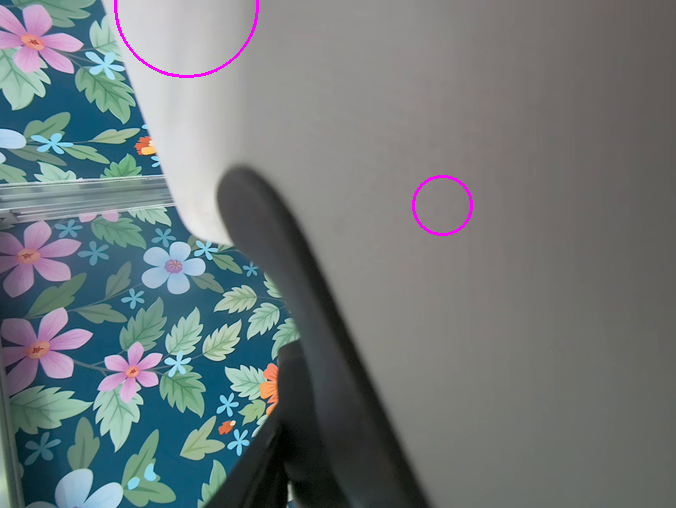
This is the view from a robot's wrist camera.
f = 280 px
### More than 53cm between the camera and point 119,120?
No.

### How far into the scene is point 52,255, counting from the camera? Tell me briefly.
Estimated at 44.2cm.

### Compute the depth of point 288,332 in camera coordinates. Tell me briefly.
54.6cm from the camera.

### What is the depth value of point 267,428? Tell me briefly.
That's 8.7cm.

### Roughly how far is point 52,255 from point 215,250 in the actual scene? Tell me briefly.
~20.7cm

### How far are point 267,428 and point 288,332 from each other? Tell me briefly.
approx 47.3cm

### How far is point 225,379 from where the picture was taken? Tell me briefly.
I'd estimate 47.5cm.

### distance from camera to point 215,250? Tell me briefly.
It's 54.7cm away.

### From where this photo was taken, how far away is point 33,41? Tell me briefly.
Approximately 30.0cm.

